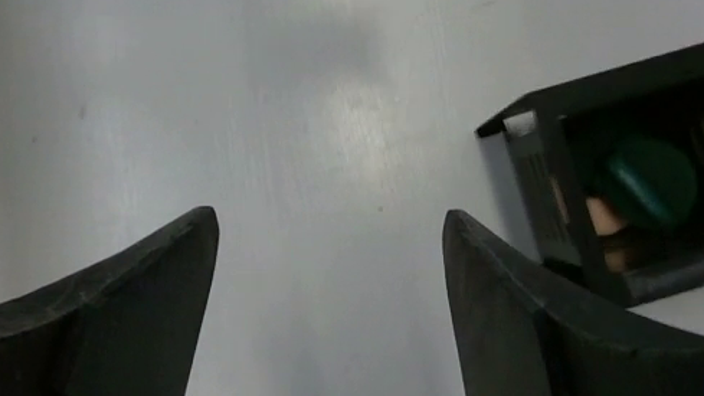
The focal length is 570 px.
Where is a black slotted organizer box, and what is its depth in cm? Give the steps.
Pixel: (693, 95)
Edges: (633, 64), (697, 286)
Size in the image = sqrt((697 - 633)**2 + (286 - 64)**2) = 231 px
Physical size ~ 10.4 cm
Depth = focal length * physical size / size in the image = 570 * 10.4 / 231 = 25.7 cm
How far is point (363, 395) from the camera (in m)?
0.375
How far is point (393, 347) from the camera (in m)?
0.378
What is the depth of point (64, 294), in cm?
8.8
